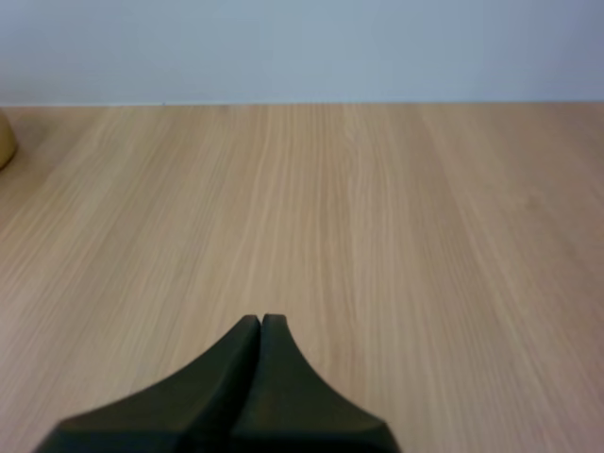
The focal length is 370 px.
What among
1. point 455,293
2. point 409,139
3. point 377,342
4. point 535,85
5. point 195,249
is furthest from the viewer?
point 535,85

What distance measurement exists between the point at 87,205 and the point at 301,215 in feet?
0.578

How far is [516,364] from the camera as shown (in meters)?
0.193

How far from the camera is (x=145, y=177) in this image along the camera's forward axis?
0.319m

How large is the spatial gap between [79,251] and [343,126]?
256 mm

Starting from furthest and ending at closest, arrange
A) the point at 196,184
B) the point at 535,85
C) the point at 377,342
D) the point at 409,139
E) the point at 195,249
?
the point at 535,85 → the point at 409,139 → the point at 196,184 → the point at 195,249 → the point at 377,342

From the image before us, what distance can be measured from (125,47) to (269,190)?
0.757 ft

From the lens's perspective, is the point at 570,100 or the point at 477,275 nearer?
the point at 477,275

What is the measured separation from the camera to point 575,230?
10.16 inches

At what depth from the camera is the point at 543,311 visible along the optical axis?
0.214 metres

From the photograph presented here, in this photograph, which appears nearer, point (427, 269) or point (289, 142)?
point (427, 269)

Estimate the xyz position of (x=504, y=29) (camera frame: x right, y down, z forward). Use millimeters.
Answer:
(191, -192, 346)

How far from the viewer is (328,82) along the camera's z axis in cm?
38.8

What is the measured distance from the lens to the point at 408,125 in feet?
1.192

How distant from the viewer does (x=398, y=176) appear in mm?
307

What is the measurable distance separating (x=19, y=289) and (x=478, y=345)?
0.288m

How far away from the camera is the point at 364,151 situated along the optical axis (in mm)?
334

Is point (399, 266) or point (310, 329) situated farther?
point (399, 266)

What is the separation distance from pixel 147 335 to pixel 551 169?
336 millimetres

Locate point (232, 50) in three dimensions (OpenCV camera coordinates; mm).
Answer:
(-73, -183, 369)

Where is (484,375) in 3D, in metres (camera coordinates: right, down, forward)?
(0.094, 0.076, 0.190)

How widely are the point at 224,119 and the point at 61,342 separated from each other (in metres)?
0.259

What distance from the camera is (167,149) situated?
0.348m
